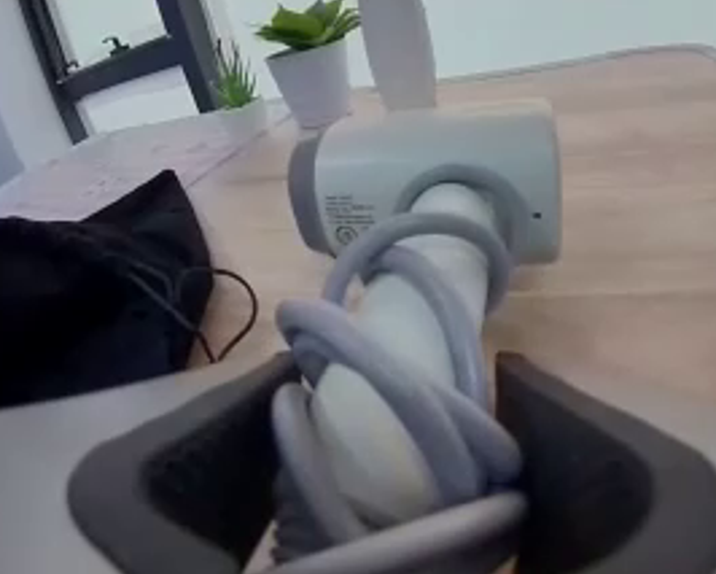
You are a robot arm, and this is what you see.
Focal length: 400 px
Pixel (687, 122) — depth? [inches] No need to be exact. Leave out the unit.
10

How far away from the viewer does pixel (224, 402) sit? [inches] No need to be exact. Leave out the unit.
3

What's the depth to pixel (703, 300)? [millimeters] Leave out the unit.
148

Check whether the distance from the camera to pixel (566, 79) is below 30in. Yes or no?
Yes.

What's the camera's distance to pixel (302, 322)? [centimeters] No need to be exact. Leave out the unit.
10

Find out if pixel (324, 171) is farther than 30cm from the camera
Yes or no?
No.

